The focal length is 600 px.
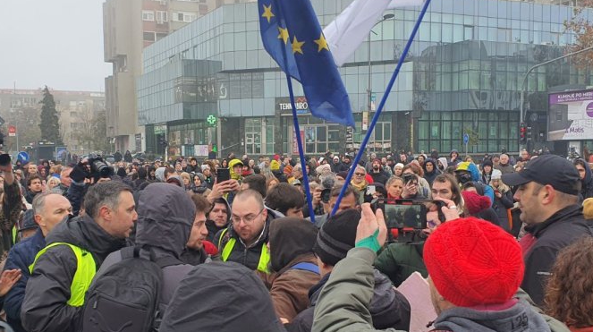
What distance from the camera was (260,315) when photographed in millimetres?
1714

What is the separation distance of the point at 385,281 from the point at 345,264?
1.03 feet

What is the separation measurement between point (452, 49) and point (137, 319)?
1982 inches

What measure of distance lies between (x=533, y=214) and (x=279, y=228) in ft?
5.41

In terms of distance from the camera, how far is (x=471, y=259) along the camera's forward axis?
6.30 feet

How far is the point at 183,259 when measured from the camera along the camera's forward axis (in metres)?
4.37

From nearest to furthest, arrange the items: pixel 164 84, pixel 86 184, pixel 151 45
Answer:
1. pixel 86 184
2. pixel 164 84
3. pixel 151 45

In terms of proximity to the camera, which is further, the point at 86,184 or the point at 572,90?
the point at 572,90

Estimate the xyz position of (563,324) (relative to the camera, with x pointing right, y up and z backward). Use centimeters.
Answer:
(96, -57, -222)

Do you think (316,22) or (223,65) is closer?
(316,22)

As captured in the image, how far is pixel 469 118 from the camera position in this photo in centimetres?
5203

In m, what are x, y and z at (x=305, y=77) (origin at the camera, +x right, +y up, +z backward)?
(0.07, 0.70, -4.83)

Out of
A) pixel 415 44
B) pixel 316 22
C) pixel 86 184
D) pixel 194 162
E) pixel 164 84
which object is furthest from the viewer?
pixel 164 84

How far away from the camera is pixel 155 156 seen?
2297 inches

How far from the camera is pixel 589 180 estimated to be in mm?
9082

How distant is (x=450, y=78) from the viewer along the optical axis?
50.5 metres

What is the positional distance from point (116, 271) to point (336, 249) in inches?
40.1

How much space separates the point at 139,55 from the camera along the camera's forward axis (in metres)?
76.1

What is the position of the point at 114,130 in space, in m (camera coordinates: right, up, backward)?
(-23.85, 4.71, -78.30)

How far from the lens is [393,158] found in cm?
2767

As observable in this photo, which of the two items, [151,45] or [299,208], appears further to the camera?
[151,45]

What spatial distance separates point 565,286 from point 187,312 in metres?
1.50

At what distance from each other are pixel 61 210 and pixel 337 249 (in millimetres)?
2626
